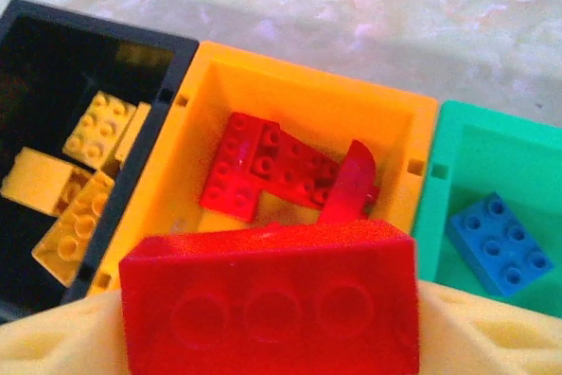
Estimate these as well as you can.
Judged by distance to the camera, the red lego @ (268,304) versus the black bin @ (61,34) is closer.
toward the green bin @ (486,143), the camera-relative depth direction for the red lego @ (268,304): farther
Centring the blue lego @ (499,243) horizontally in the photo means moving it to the left.
